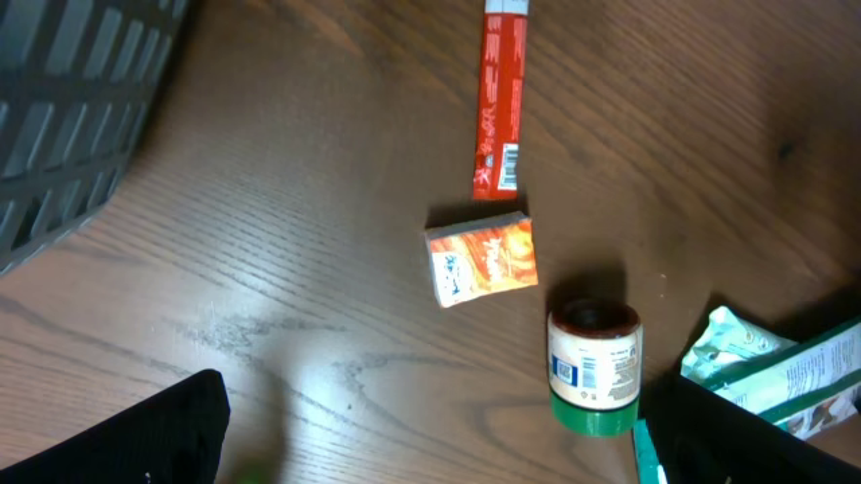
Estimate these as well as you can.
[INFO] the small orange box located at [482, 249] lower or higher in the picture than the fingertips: higher
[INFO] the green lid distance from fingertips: 0.269m
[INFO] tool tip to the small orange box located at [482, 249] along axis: 0.194m
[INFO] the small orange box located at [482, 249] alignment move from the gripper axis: 0.033m right / 0.063m down
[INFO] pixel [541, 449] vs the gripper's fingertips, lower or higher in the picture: lower
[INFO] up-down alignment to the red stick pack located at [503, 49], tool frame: 0.060m up
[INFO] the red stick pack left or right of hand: right
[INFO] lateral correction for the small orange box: right
